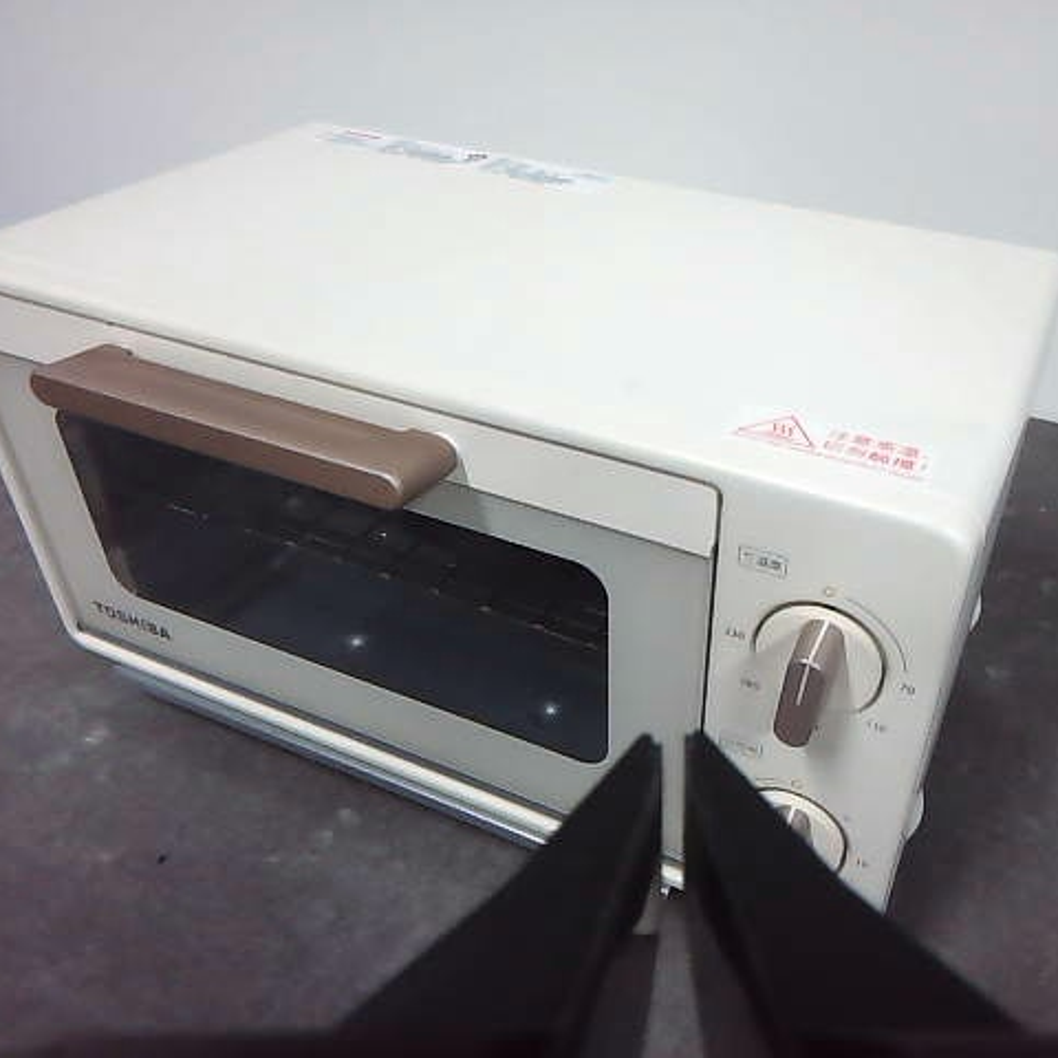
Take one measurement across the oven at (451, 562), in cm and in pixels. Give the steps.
Real span ≈ 27.0 cm
Edges: (411, 794), (521, 164)
Span in the image = √((521 − 411)² + (794 − 164)²) = 640 px
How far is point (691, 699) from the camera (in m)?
0.30
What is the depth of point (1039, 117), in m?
0.60
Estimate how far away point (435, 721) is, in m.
0.37
